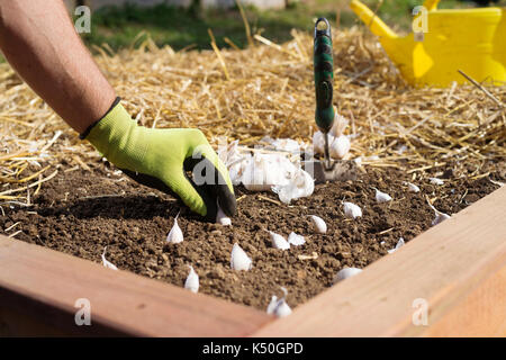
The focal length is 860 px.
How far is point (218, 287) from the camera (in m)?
0.82
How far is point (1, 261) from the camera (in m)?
0.80
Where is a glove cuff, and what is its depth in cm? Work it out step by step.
Pixel: (98, 120)
Endpoints: (80, 138), (120, 98)
Size in pixels = sqrt((120 - 80)^2 + (138 - 98)^2) = 57 px
True size: about 6.2 cm
Distance = focal length * true size / size in pixels = 860 * 6.2 / 57 = 93.5 cm
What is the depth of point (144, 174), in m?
0.96
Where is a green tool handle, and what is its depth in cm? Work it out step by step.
Pixel: (324, 77)
Endpoints: (322, 18), (325, 132)
Size in pixels = sqrt((325 - 322)^2 + (132 - 18)^2) = 114 px
True size: about 12.6 cm
Distance = focal length * true size / size in pixels = 860 * 12.6 / 114 = 95.1 cm
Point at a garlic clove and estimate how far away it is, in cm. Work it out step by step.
Pixel: (346, 273)
Endpoints: (334, 278), (361, 269)
Size in pixels = sqrt((361 - 334)^2 + (278 - 269)^2) = 28 px
True size: about 2.7 cm
Distance = focal length * true size / size in pixels = 860 * 2.7 / 28 = 82.9 cm
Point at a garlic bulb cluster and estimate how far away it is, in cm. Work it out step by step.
Pixel: (296, 187)
Endpoints: (279, 196), (313, 179)
Size in pixels = sqrt((313 - 279)^2 + (196 - 179)^2) = 38 px
True size: about 4.5 cm
Distance = focal length * true size / size in pixels = 860 * 4.5 / 38 = 101.8 cm
